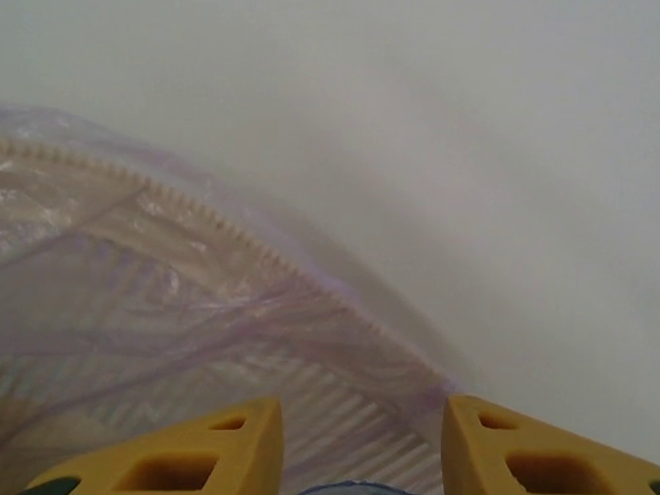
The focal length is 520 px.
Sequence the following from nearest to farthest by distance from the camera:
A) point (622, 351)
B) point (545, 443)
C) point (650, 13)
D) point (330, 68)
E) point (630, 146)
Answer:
1. point (545, 443)
2. point (650, 13)
3. point (630, 146)
4. point (330, 68)
5. point (622, 351)

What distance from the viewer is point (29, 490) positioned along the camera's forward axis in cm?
6.5

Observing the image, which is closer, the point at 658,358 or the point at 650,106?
the point at 650,106

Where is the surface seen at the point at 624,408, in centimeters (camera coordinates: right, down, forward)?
(17.3, 9.4, 29.8)

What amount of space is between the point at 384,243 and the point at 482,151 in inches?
3.00

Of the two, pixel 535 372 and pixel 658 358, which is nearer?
pixel 658 358

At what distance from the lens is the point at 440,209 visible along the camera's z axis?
0.274 m

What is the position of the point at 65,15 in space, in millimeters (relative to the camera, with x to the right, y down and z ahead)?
(-143, -126, 286)

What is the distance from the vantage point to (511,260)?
0.902 feet

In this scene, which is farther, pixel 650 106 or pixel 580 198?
pixel 580 198

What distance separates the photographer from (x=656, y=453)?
12.04 inches

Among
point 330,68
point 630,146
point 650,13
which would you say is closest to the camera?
point 650,13

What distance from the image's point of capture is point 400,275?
0.302 m

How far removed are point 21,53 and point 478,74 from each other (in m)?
0.259

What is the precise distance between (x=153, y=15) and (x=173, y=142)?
0.069 metres

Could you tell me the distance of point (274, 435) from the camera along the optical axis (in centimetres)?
8.7

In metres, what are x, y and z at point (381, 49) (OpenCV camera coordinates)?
(0.025, -0.093, 0.243)

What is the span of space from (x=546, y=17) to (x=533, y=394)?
215mm

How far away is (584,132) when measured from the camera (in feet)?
0.759

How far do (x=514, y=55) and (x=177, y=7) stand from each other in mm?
168

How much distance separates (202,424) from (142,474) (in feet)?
0.037

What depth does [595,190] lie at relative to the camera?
0.797 feet

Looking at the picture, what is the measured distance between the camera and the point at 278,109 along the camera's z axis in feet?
0.901
